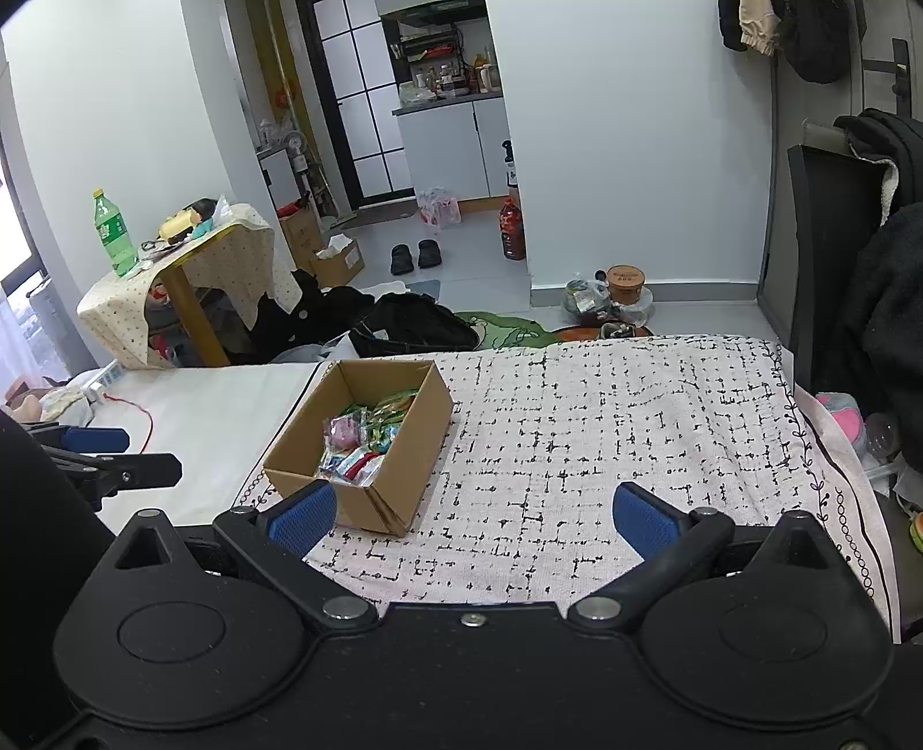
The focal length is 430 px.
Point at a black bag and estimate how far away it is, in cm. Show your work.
Pixel: (402, 323)
Edge pixels: (353, 327), (461, 319)
Span in the image = sqrt((461 - 353)**2 + (327 - 319)**2) = 108 px
Actual span ~ 35.6 cm
Distance = focal length * actual span / span in the image = 430 * 35.6 / 108 = 141.7 cm
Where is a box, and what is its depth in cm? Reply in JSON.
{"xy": [386, 506], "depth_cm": 41.8}
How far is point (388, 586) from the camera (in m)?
0.405
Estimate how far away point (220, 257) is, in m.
1.213
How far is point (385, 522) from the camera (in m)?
0.430
